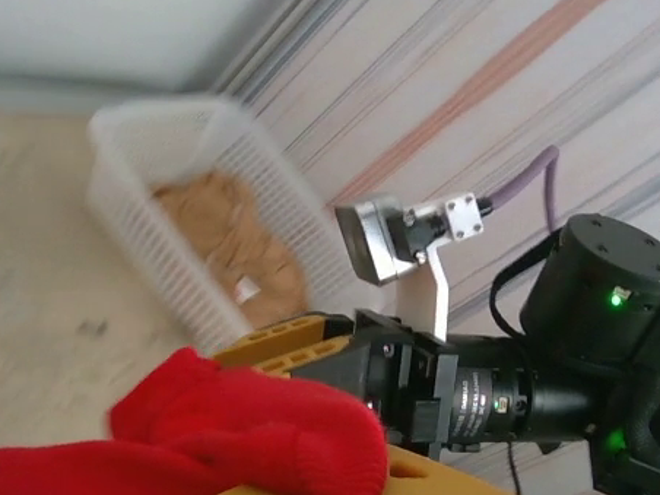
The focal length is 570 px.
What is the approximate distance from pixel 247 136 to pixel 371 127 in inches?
6.78

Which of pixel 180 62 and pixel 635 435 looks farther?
pixel 180 62

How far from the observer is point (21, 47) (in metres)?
0.705

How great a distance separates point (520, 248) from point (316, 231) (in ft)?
0.878

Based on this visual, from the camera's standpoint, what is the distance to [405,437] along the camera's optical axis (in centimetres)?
24.3

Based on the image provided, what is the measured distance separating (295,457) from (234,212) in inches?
26.31

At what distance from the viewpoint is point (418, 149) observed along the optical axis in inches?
30.36

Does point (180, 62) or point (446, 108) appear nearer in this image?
point (446, 108)

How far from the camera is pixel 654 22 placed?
2.000 feet

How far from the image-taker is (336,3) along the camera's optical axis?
0.799 metres

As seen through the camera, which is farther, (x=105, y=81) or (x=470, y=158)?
(x=105, y=81)

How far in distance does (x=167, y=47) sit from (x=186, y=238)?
347mm

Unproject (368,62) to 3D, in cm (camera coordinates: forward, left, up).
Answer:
(78.9, -5.4, 25.5)

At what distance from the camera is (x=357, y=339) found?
248mm

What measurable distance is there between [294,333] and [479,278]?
0.513 metres

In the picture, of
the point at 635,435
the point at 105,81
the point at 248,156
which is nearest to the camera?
the point at 635,435

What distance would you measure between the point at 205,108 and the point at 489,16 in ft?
1.219

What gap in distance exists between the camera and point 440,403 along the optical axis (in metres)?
0.240

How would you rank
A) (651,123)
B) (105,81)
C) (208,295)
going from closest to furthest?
(208,295) → (651,123) → (105,81)

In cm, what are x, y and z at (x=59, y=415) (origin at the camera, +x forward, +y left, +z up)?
(48.9, 23.2, -14.4)

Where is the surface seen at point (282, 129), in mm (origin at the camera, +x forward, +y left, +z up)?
(876, 72, 180)

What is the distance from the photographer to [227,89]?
0.911m

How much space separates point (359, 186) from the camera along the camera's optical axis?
823mm
